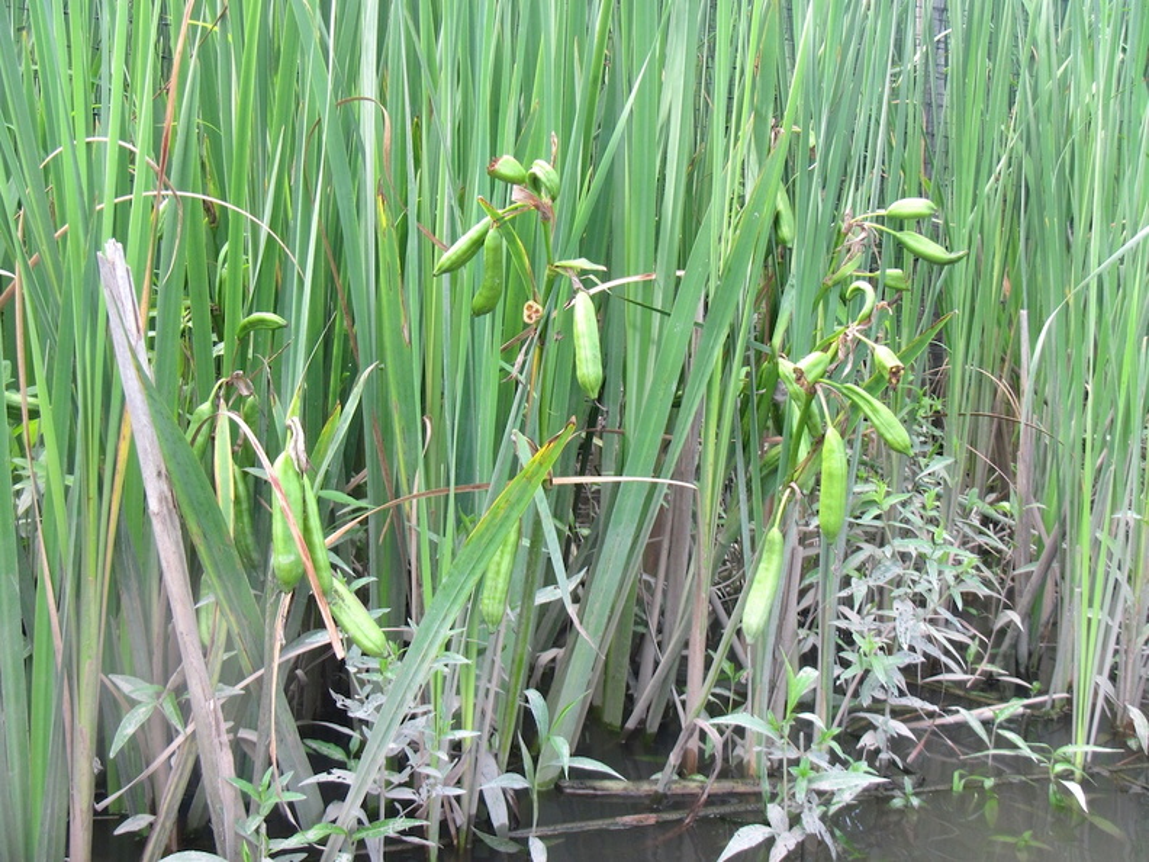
The green seed pod seen at 280,527: more than 100 cm from the lens or not?
A. Yes
B. No
B
Estimate depth: the surface at 2,604.
A. 83 cm
B. 171 cm
A
Need depth of the surface at 61,60 from the camera.
A. 85 cm
B. 60 cm
C. 121 cm
A
How much is the distance from the green seed pod seen at 280,527 to the surface at 2,604?
A. 9 cm
B. 18 cm
C. 3 cm
D. 5 cm
B
How far does the camera sit from the surface at 440,285?
A. 93 cm
B. 50 cm
A
